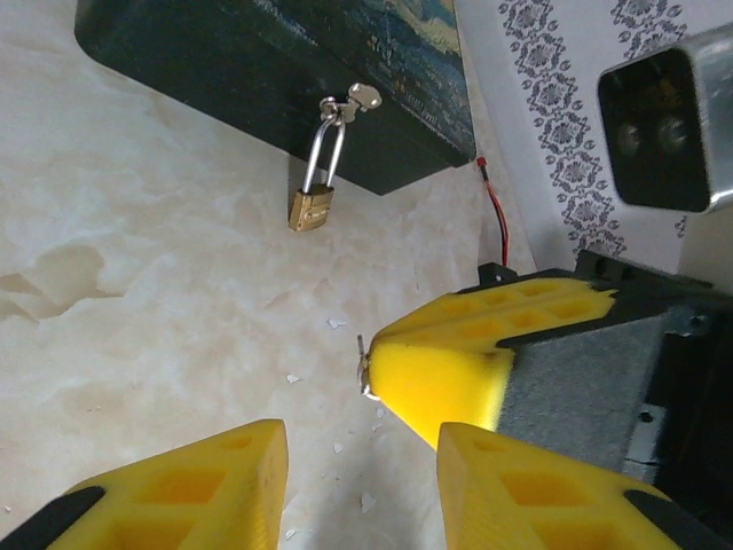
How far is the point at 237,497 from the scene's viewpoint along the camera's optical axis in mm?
62

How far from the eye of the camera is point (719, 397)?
0.106 metres

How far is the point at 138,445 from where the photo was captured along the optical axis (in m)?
0.191

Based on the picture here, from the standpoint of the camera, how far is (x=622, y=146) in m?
0.132

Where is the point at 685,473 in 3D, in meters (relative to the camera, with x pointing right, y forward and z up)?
(0.081, 0.110, -0.048)

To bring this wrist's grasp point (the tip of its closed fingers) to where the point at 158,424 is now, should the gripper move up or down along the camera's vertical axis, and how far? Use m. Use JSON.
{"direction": "down", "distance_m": 0.031}

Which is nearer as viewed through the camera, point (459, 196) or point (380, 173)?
point (380, 173)

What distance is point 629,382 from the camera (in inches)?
3.94

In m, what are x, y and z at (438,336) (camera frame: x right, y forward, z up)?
(0.020, 0.116, -0.015)

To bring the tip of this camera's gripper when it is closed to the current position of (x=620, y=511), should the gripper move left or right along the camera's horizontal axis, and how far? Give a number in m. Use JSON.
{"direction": "right", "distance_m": 0.034}

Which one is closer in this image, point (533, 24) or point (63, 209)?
point (63, 209)

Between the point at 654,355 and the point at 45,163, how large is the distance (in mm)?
226

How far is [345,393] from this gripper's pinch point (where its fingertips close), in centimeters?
20.3

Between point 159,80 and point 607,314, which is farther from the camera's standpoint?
point 159,80

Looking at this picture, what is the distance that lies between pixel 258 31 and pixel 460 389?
180 millimetres

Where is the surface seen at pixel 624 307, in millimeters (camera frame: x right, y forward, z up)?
(63, 106, -7)

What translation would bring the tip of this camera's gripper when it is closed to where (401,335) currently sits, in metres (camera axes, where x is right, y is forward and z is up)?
(0.011, 0.028, 0.019)

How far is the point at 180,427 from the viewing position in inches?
8.11

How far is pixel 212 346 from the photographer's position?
228 millimetres

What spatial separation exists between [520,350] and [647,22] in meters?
0.681

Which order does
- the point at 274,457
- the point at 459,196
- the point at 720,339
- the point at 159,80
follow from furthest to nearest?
the point at 459,196 > the point at 159,80 > the point at 720,339 > the point at 274,457

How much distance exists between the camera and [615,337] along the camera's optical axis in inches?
3.85

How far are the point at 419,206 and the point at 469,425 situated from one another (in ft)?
1.156

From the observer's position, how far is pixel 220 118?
0.860 ft

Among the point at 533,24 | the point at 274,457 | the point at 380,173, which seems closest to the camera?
the point at 274,457
